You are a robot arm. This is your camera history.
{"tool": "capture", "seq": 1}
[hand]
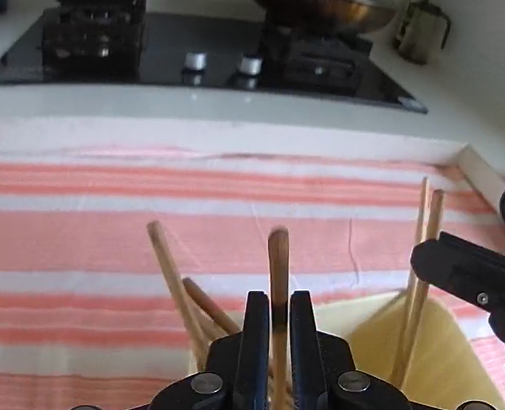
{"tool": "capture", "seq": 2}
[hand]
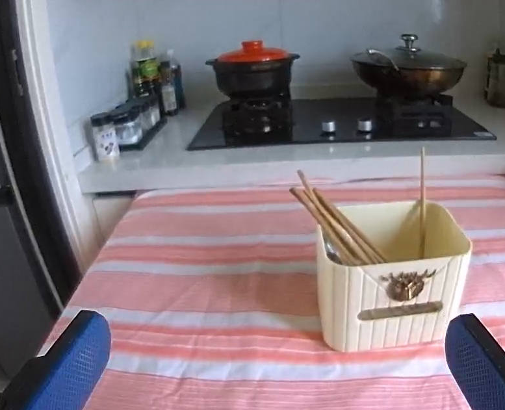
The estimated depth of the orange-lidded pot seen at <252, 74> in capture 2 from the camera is 97.4 cm.
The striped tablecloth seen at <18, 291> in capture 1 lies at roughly 30.8 cm from the camera.
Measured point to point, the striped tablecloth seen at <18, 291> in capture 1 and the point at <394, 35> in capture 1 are 111.1 cm apart.
